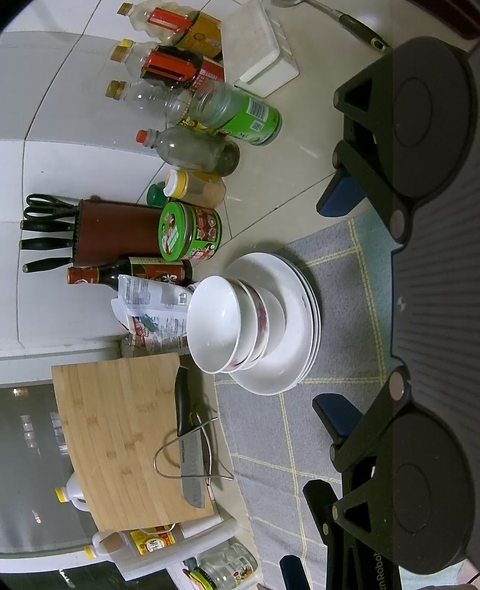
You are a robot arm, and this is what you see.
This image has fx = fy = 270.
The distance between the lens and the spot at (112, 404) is 42.2cm.
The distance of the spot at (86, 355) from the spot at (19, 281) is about 23.6cm.
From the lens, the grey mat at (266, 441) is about 39.5cm away.
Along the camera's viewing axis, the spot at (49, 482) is 39.5cm out.
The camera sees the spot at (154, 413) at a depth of 44.7cm.
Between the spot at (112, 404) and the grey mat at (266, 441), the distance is 27.5cm.
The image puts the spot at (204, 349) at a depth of 32.6cm.
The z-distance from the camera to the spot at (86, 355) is 54.8cm.
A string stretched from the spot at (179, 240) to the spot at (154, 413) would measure 30.6cm.
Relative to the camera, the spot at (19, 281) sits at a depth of 39.3cm.
